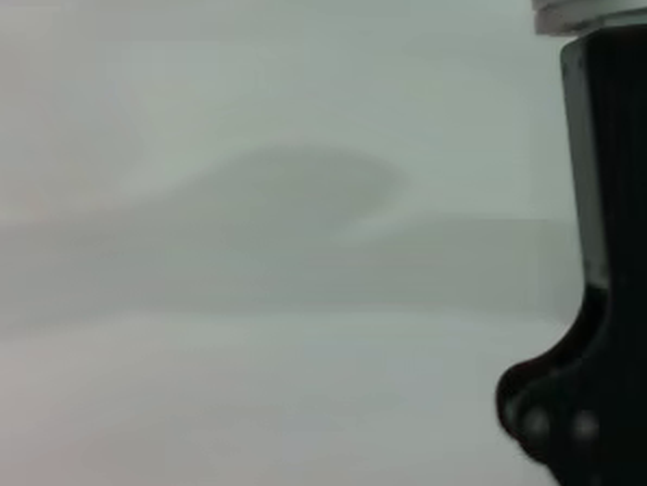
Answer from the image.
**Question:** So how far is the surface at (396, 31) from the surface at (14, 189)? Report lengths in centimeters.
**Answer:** 21.1 cm.

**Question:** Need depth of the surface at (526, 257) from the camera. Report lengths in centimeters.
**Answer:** 48.1 cm.

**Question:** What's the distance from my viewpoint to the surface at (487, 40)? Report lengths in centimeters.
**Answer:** 64.1 cm.

